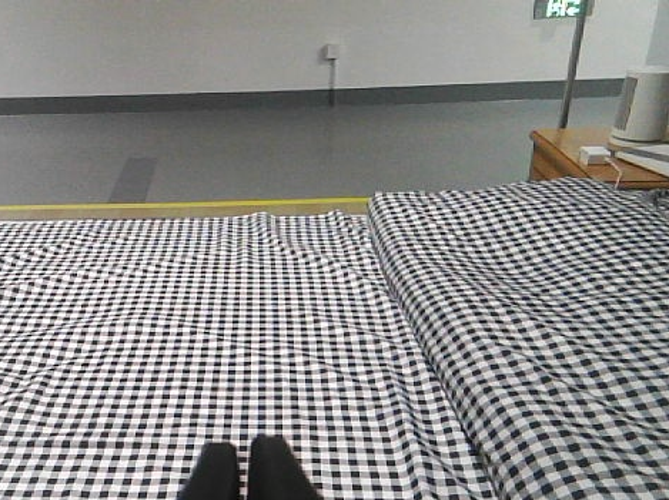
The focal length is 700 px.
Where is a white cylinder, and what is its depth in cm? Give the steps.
Location: (641, 121)
Endpoints: (637, 141), (650, 66)
Size in the image = sqrt((650 - 637)**2 + (141 - 66)**2) = 76 px
Actual size ~ 18.2 cm
Distance from the camera = focal length * actual size / size in the image = 700 * 18.2 / 76 = 167.6 cm
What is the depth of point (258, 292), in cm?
117.3
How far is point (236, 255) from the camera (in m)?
1.31
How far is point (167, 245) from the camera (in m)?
1.37
